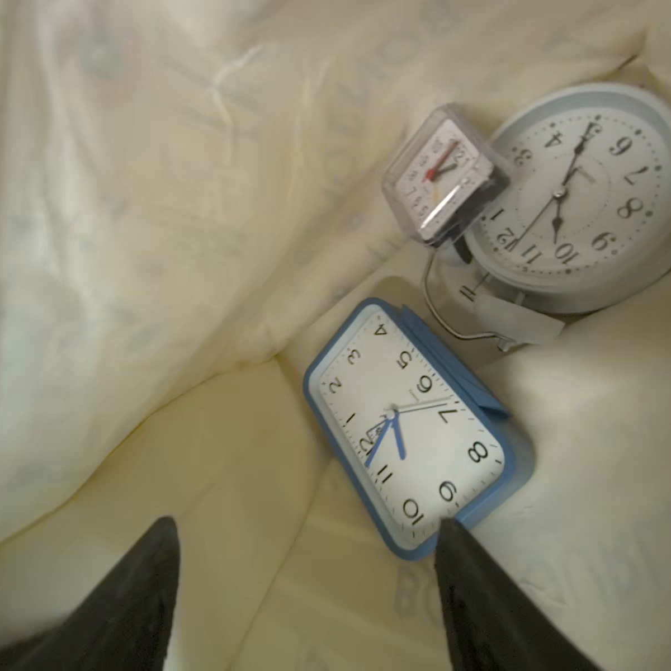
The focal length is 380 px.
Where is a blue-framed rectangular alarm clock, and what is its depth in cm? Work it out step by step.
Location: (407, 429)
Edges: (348, 476), (469, 370)
Span in the image = √((469 - 348)² + (476 - 370)²) = 161 px
True span ≈ 10.5 cm
Depth = focal length · true span / span in the image = 380 · 10.5 / 161 = 24.8 cm
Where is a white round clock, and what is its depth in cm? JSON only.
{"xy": [589, 191], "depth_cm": 20.0}
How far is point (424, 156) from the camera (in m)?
0.225
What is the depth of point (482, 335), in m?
0.246
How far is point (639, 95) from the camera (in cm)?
18.3
